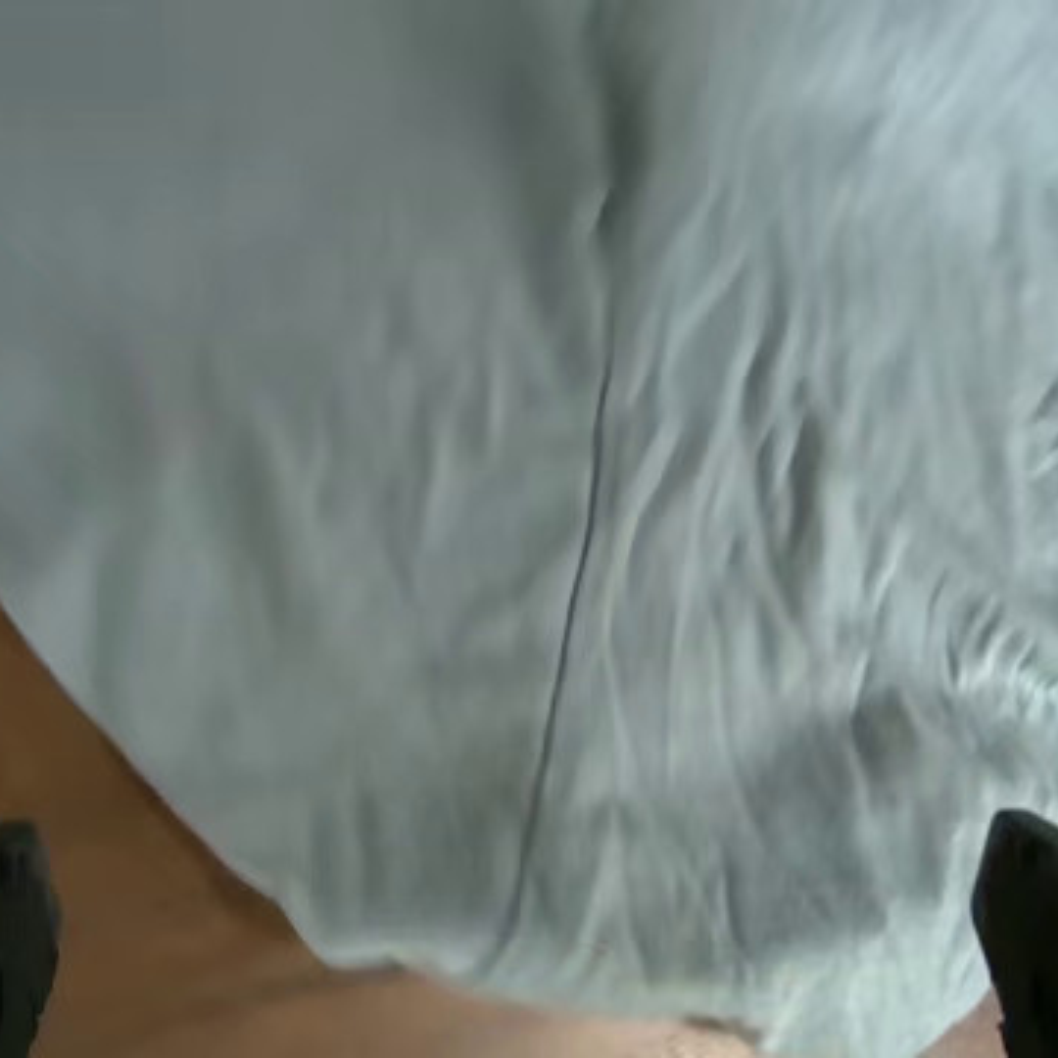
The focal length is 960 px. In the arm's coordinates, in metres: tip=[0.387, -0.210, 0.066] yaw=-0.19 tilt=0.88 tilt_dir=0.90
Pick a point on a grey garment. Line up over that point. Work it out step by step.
Grey garment: at (674, 442)
Where the gripper would land: (286, 847)
Gap right in the picture ≈ 0.086 m
Gap up in the picture ≈ 0.092 m
Picture right, in the arm's axes = (cos(yaw), sin(yaw)) = (cos(-0.19), sin(-0.19)) = (0.982, -0.189)
Picture up, in the arm's axes = (-sin(yaw), cos(yaw)) = (0.189, 0.982)
Move = gap right × picture right + gap up × picture up = 0.086 × (0.982, -0.189) + 0.092 × (0.189, 0.982) = (0.102, 0.074) m
New position = tip + move = (0.387, -0.210) + (0.102, 0.074) = (0.489, -0.136) m
Length of the move = √(0.102² + 0.074²) = 0.126 m
Lined up before moving (within 0.02 m)? 0.126 ≥ 0.02, so no
